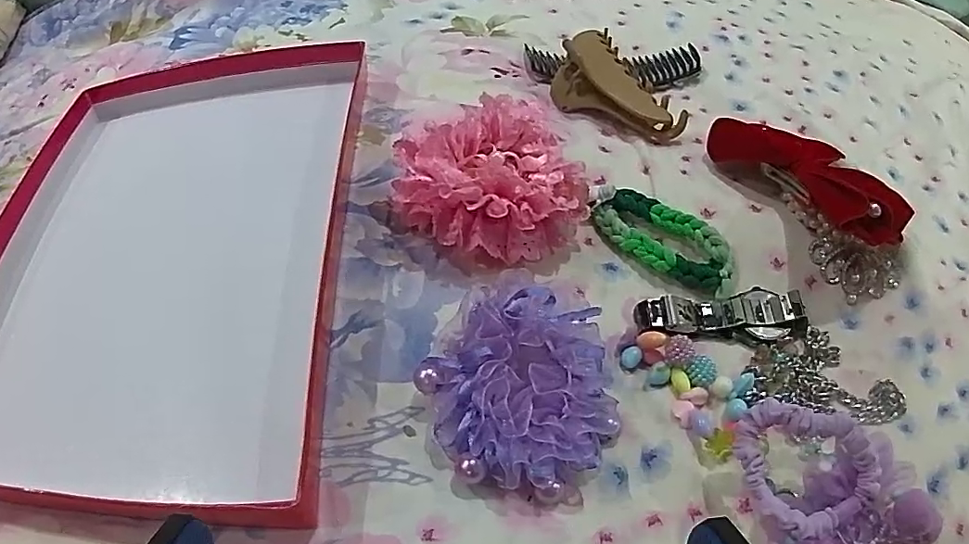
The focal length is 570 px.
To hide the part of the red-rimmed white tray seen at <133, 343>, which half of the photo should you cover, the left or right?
left
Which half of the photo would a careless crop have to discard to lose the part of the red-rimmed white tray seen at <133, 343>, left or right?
left
